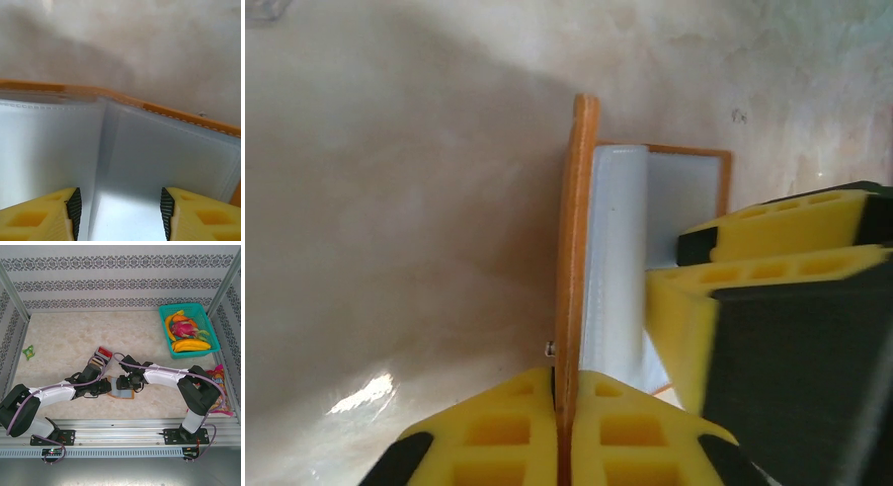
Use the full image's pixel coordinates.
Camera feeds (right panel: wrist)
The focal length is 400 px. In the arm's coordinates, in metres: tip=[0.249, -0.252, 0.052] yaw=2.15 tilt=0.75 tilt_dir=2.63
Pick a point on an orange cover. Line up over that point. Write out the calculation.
Orange cover: at (576, 202)
Going straight down, the gripper lands at: (485, 342)
Error right in the picture ≈ -0.006 m, ignoring height (the point only appears right of the landing spot because of the viewpoint)
Error up in the picture ≈ 0.045 m
Picture right, in the arm's axes = (cos(yaw), sin(yaw)) = (cos(2.15), sin(2.15)) = (-0.547, 0.837)
Picture up, in the arm's axes = (-sin(yaw), cos(yaw)) = (-0.837, -0.547)
Move = error right × picture right + error up × picture up = -0.006 × (-0.547, 0.837) + 0.045 × (-0.837, -0.547) = (-0.034, -0.030) m
Target = tip + move = (0.249, -0.252) + (-0.034, -0.030) = (0.215, -0.282) m
Distance to move = √((-0.034)² + (-0.030)²) = 0.045 m
Lined up to begin with (within 0.02 m)? 0.045 ≥ 0.02, so no
